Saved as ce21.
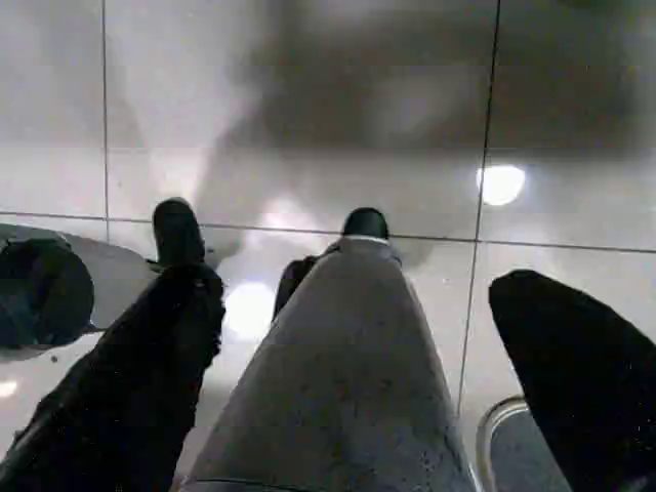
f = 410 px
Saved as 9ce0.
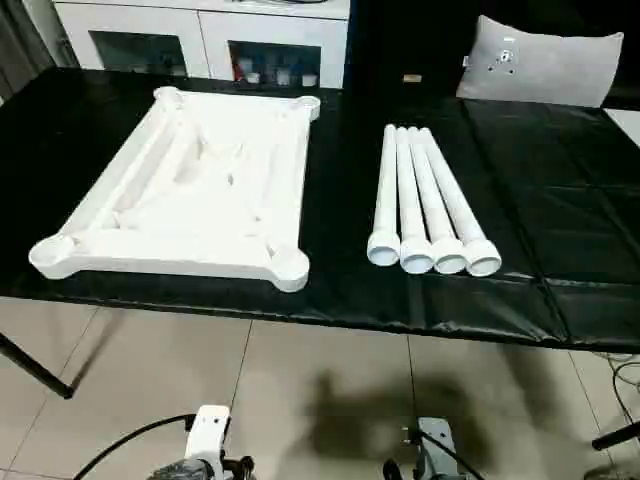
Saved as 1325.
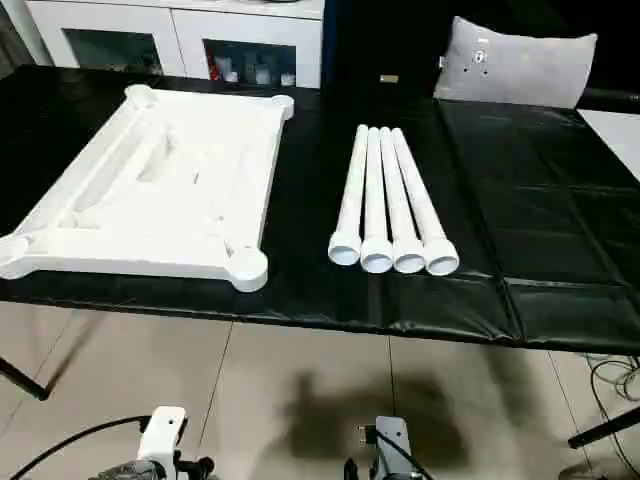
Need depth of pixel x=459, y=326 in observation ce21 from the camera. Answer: 48.8 cm
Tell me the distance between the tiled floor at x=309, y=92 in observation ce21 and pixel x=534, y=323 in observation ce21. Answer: 44.3 cm
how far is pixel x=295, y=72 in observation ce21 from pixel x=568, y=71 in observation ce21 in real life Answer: 30.2 cm
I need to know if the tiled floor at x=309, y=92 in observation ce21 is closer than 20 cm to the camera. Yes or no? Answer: no
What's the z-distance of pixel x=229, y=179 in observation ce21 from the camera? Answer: 49.6 cm
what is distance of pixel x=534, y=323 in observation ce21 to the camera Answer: 7.9 cm
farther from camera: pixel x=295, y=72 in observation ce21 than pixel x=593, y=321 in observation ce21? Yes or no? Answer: yes
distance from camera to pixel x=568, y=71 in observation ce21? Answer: 43.4 cm
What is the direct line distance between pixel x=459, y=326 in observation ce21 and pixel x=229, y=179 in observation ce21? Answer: 33.3 cm
